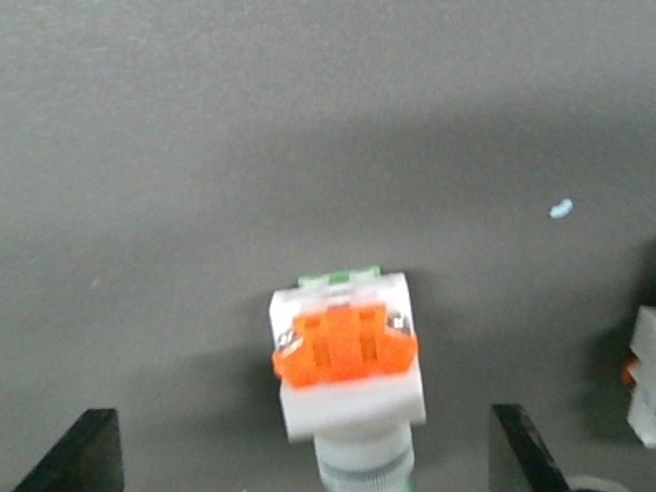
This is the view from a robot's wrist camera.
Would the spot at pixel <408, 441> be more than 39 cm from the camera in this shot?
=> no
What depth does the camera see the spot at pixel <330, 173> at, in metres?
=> 0.177
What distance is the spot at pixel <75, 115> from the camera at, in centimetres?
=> 17.4
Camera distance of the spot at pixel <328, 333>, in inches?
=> 6.3
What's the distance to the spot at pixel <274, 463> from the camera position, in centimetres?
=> 20.5
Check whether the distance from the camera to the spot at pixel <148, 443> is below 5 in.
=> no
